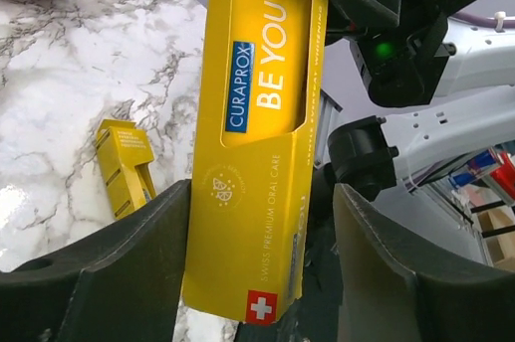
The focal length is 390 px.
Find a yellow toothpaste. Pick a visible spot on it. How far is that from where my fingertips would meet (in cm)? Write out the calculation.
Where the fingertips would meet: pixel (266, 193), depth ≈ 14.9 cm
Yellow toothpaste: pixel (257, 121), depth ≈ 13.2 cm
Forward = object depth − fingertip depth = 13.2 − 14.9 = -1.7 cm
Right of the fingertips ≈ -0.2 cm
Down from the fingertips ≈ -2.6 cm
Straight-line distance = √(forward² + right² + down²) = √((-1.7)² + (-0.2)² + (-2.6)²) = 3.1 cm
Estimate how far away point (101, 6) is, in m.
0.478
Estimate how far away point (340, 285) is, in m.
0.488
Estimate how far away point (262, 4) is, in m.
0.136
